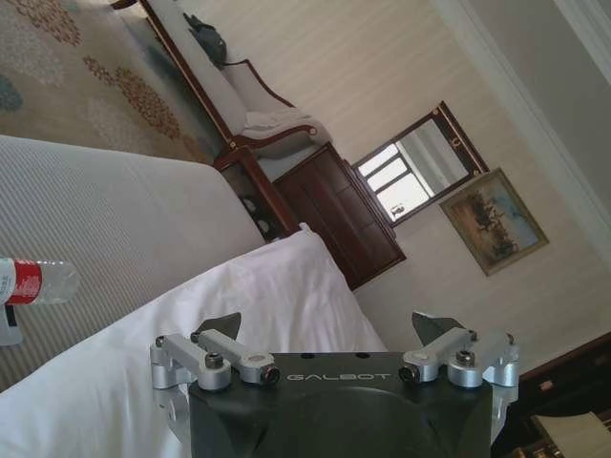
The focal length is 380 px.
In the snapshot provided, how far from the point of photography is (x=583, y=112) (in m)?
2.663

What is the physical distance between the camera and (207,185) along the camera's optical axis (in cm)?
142.3

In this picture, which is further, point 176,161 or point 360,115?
point 360,115

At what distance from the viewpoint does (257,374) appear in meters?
0.128

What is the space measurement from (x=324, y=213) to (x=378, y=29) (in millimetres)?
1766

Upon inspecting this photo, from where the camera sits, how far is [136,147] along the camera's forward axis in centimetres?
206.2

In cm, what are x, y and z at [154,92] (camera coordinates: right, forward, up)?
(-111.7, 273.4, 103.8)

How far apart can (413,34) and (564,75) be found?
130.8 cm

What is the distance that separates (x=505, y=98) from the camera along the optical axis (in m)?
3.259

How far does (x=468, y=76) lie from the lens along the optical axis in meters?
3.304

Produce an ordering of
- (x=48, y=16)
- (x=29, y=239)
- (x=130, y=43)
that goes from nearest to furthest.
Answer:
1. (x=29, y=239)
2. (x=48, y=16)
3. (x=130, y=43)

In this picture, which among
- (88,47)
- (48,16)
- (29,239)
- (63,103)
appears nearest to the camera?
(29,239)

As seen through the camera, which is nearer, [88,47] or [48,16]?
[48,16]

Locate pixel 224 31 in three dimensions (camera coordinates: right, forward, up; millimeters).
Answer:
(-792, 3600, 1948)

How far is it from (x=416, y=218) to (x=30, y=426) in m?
3.454

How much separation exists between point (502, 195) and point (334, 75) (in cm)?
187.7

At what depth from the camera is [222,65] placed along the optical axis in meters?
3.526

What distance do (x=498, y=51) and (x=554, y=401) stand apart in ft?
9.947

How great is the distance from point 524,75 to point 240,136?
237.5 centimetres

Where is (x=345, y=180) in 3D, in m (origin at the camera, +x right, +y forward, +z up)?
(0.317, 3.135, 0.442)

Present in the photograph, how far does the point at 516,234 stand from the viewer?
11.055ft

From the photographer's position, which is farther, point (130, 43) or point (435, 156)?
point (435, 156)

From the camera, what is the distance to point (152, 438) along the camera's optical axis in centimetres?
38.3
